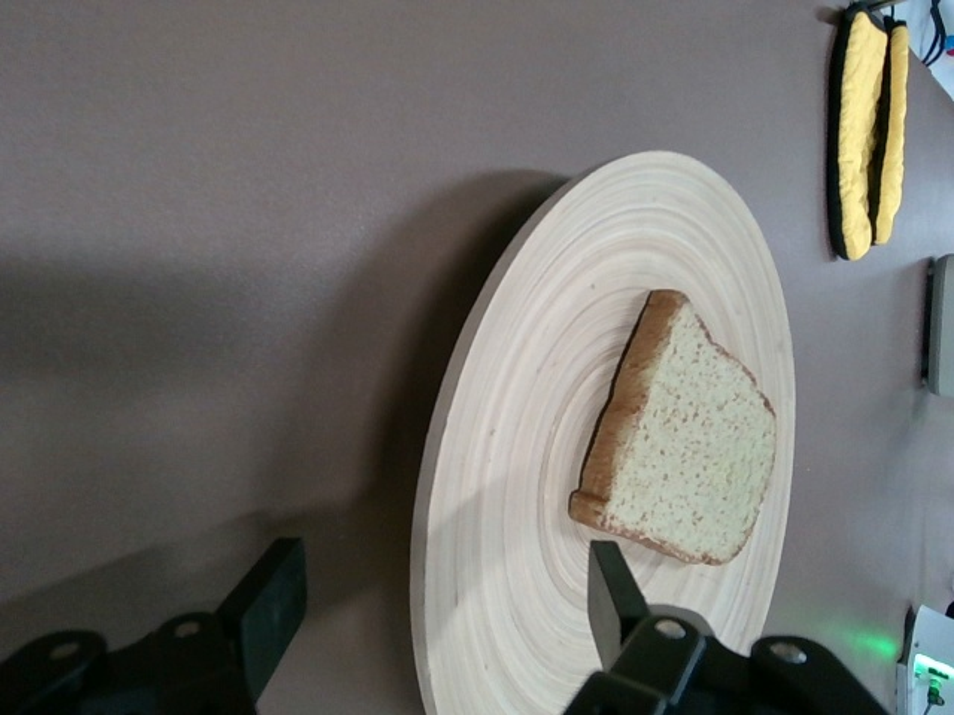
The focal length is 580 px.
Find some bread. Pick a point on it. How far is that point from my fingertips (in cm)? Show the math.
Where the fingertips would meet: at (445, 582), depth ≈ 16.4 cm
Bread: at (677, 468), depth ≈ 28.9 cm
Ahead = object depth − fingertip depth = 28.9 − 16.4 = 12.5 cm
Right of the fingertips ≈ 10.9 cm
Down from the fingertips ≈ -1.0 cm
Distance = √(ahead² + right² + down²) = √(12.5² + 10.9² + (-1.0)²) = 16.6 cm
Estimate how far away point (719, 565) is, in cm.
34.3
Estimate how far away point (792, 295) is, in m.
0.50
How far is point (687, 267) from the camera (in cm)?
29.6
